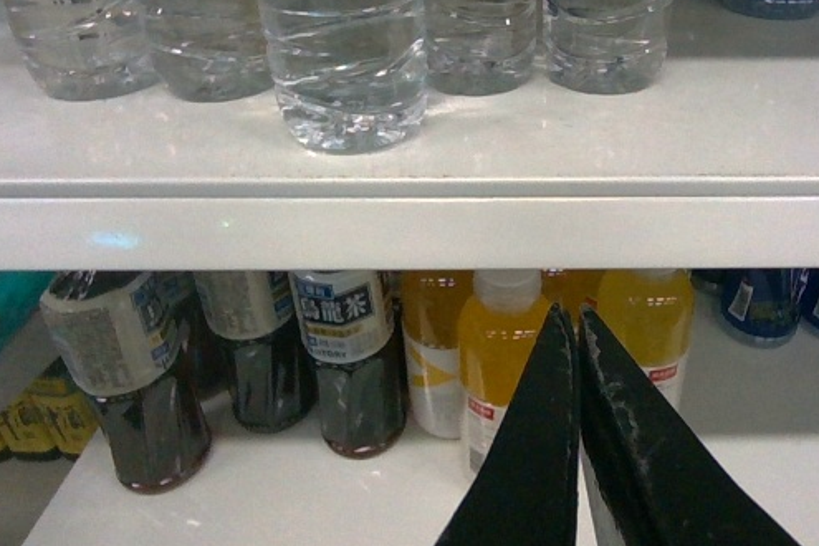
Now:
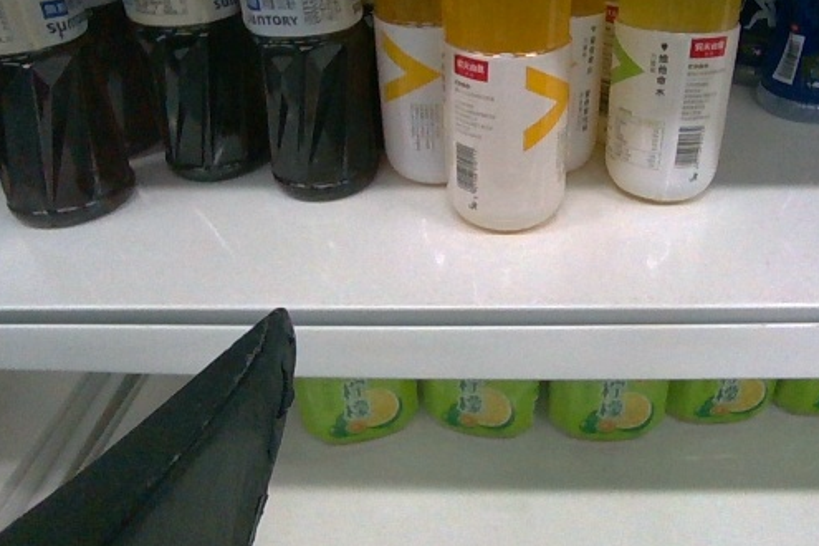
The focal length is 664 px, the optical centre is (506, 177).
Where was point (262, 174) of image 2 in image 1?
[314, 424]
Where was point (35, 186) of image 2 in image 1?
[141, 468]
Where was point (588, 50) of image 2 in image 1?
hidden
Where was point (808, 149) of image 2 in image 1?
[755, 385]
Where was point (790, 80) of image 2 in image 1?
[744, 314]
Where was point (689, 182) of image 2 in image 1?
hidden
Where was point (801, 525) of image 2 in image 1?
out of view
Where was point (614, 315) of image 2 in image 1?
out of view
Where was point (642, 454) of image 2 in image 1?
out of view
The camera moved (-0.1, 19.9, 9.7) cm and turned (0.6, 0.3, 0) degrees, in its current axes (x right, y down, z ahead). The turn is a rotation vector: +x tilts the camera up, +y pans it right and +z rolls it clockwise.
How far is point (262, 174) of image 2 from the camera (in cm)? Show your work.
Match in image 1: (314, 424)
Lens distortion: small
Without the rotation = (314, 424) rotated by (-0.6, -0.3, 0) degrees = (309, 432)
Disparity in y = 432 - 174 = 258 px
Pixels from centre = 432 - 177 = 255 px
Depth = (focal length * move down - pixels from centre * move ahead) / disparity = (664 * 19.9 - 255 * 9.7) / 258 = (13213.6 - 2473.5) / 258 = 10740.1 / 258 = 41.6 cm
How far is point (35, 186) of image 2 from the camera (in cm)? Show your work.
Match in image 1: (141, 468)
Lens distortion: small
Without the rotation = (141, 468) rotated by (-0.6, -0.3, 0) degrees = (135, 477)
Disparity in y = 477 - 186 = 291 px
Pixels from centre = 477 - 177 = 300 px
Depth = (focal length * move down - pixels from centre * move ahead) / disparity = (664 * 19.9 - 300 * 9.7) / 291 = (13213.6 - 2910) / 291 = 10303.6 / 291 = 35.4 cm
